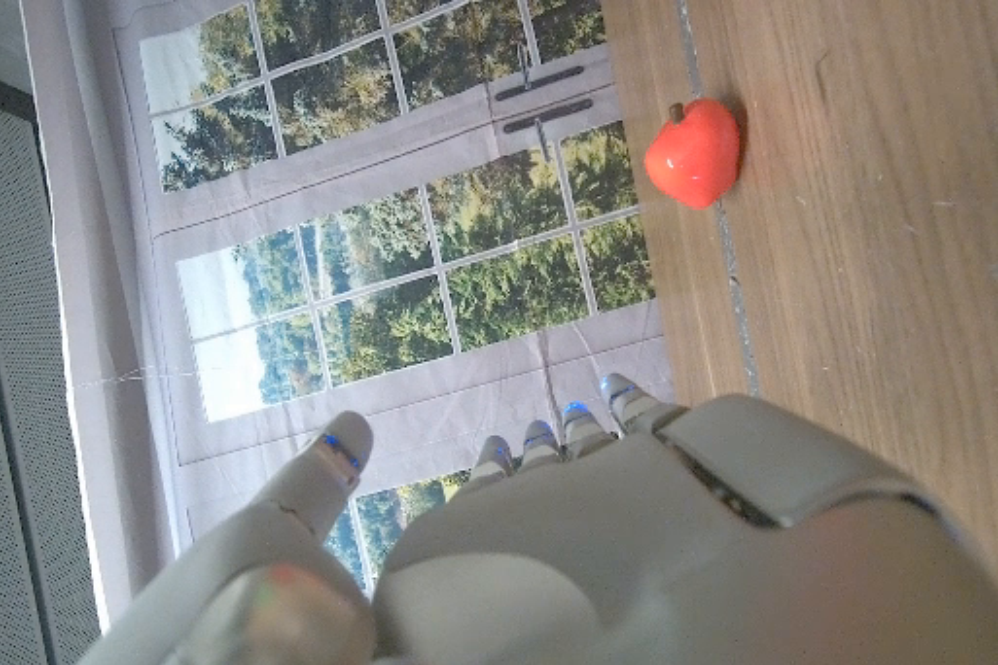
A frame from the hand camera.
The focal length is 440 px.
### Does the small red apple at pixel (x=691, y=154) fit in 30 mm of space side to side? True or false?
False.

